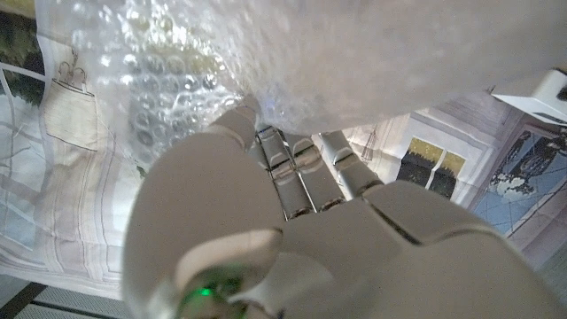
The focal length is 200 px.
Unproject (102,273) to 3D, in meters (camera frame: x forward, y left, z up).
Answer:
(0.493, 0.442, -0.249)

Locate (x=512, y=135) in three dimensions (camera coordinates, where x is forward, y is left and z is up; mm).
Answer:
(423, -500, 58)

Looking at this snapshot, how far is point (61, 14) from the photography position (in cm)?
34.6

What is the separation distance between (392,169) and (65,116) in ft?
2.116

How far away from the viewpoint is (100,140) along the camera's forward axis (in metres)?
0.391

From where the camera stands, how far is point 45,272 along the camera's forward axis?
1.604 feet

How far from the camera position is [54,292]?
1.054 m

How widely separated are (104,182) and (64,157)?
0.355 ft

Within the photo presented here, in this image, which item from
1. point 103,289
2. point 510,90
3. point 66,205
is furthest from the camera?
point 103,289

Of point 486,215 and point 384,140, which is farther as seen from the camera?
point 486,215

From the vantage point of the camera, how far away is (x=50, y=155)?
0.421 m

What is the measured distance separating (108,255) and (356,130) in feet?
2.001

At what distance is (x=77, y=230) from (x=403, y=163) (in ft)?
2.314

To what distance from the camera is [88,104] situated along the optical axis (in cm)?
37.1

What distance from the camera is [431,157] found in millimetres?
398

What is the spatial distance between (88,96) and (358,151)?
20.03 inches

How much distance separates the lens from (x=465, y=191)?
0.448 m

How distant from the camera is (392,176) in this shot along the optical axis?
1.273 feet

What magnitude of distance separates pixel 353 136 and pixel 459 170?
0.886 feet

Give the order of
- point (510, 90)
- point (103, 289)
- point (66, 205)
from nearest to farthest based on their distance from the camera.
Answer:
point (510, 90) → point (66, 205) → point (103, 289)

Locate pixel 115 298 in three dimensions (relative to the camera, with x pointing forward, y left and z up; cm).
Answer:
(54.4, 45.1, -33.8)

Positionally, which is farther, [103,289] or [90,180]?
[103,289]

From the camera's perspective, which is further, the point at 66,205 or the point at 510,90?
the point at 66,205
